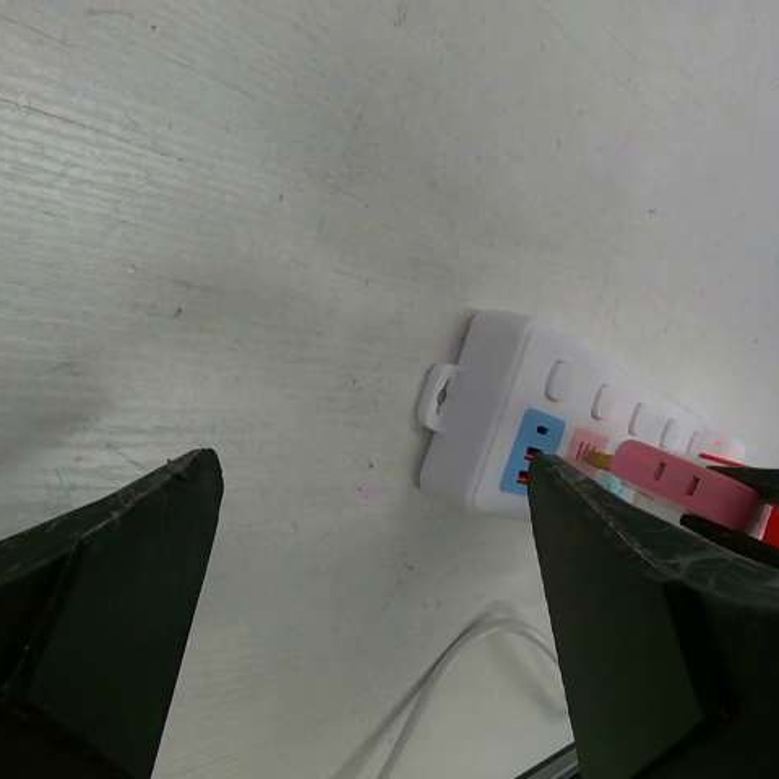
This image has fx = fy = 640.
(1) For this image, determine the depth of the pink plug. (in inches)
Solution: 9.2 inches
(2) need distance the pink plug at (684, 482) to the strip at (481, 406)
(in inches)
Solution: 3.1 inches
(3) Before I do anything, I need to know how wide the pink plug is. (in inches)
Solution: 0.7 inches
